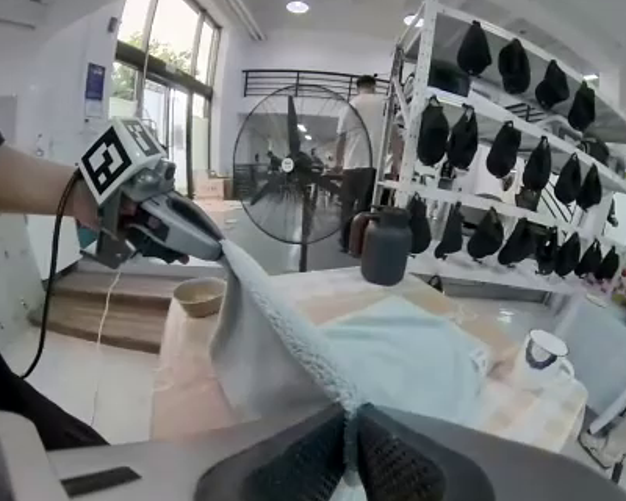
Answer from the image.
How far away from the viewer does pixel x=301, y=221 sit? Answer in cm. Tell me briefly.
Pixel x=301, y=221 is at a depth of 130.6 cm.
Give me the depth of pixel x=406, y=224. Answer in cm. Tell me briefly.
Along the camera's viewing axis, pixel x=406, y=224 is 61.9 cm out.
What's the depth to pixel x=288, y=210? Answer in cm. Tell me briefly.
Along the camera's viewing axis, pixel x=288, y=210 is 130.3 cm out.
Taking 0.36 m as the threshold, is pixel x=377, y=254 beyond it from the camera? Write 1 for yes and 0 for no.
1
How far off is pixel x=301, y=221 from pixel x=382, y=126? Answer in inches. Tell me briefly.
Going straight from pixel x=382, y=126 to pixel x=301, y=221 covers 33.4 in.
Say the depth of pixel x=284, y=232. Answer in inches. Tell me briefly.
Pixel x=284, y=232 is at a depth of 52.6 in.
